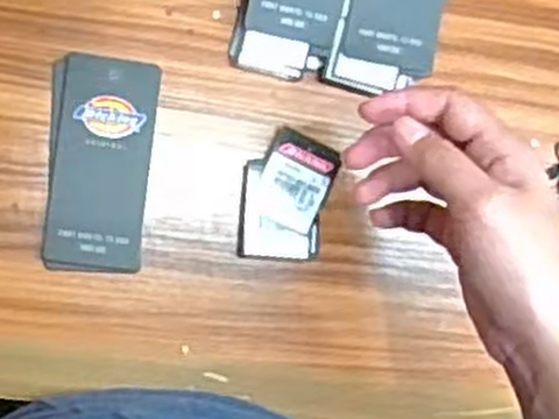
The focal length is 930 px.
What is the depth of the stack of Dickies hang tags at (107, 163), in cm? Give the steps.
Endpoints: (109, 58), (85, 272)
Actual size ≈ 11.2 cm
Size in pixels = √((109 - 85)² + (272 - 58)²) = 215 px
Depth = focal length × actual size / size in pixels = 930 × 11.2 / 215 = 48.4 cm
